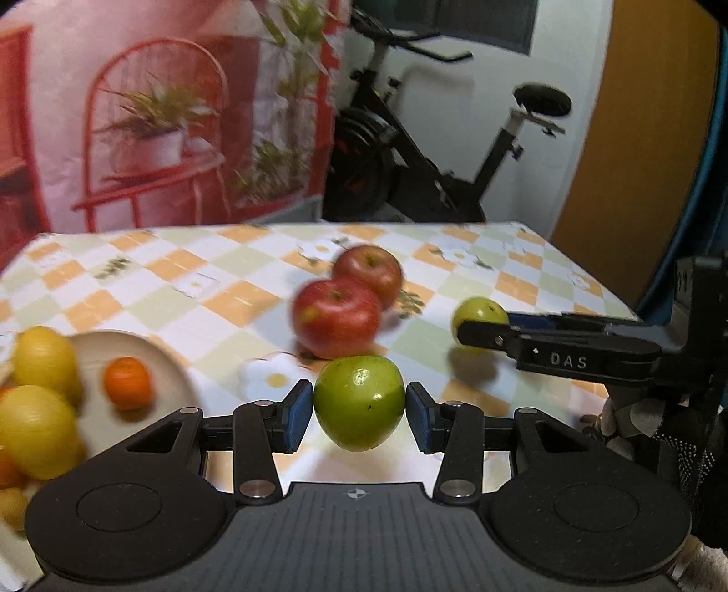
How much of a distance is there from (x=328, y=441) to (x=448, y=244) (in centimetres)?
34.2

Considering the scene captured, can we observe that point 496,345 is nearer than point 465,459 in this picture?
No

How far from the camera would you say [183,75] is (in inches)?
23.38

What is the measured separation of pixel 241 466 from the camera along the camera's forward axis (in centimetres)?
6.8

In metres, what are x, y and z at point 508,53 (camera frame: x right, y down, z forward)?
(0.610, -1.023, 0.982)

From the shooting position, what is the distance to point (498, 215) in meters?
1.360

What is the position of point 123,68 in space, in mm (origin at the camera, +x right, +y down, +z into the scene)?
(-495, -507, 455)

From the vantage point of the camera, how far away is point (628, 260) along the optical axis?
0.667 metres

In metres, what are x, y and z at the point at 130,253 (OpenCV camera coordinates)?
(-0.275, -0.066, 0.345)

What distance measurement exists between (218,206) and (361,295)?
84.0 centimetres

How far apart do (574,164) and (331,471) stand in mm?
1427

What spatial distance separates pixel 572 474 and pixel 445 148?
4.940 feet

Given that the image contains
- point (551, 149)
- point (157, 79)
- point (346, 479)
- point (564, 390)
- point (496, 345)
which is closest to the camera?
point (346, 479)

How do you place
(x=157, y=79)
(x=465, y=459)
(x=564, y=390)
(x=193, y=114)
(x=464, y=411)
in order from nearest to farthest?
(x=465, y=459), (x=464, y=411), (x=564, y=390), (x=157, y=79), (x=193, y=114)

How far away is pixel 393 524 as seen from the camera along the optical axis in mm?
50

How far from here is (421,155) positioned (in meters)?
1.159

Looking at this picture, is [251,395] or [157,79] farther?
[157,79]

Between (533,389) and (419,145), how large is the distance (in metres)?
1.381

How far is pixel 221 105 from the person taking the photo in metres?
0.741

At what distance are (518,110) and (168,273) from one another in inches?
43.47

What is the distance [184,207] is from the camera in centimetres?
80.9

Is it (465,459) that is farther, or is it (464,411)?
(464,411)

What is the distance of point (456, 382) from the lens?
0.848ft
